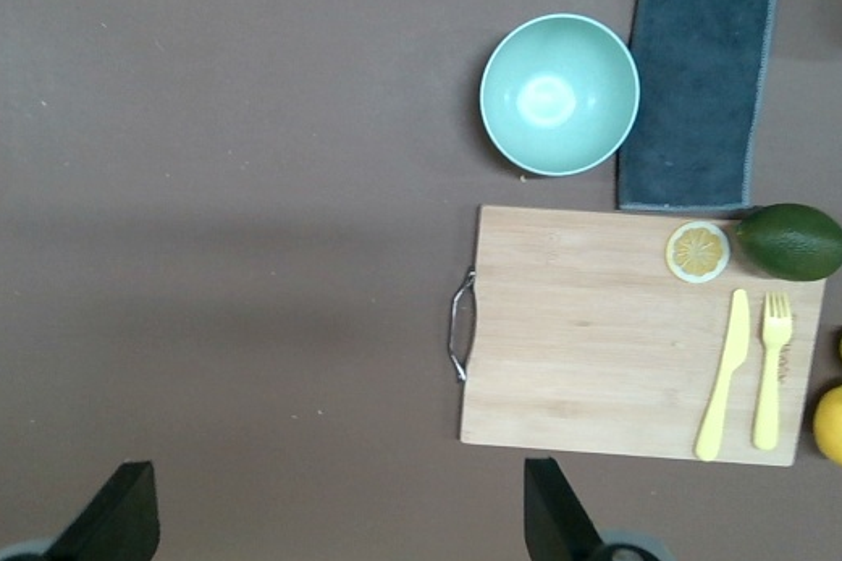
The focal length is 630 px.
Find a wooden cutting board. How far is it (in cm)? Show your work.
Pixel: (597, 348)
Opposite edges: (475, 323), (812, 347)
Size in pixels = √((812 - 475)² + (347 - 323)²) = 338 px
True size ≈ 32.4 cm
Depth = focal length × true size / size in pixels = 630 × 32.4 / 338 = 60.4 cm
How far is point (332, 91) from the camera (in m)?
0.581
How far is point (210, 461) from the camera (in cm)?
64.2
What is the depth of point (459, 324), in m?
0.609
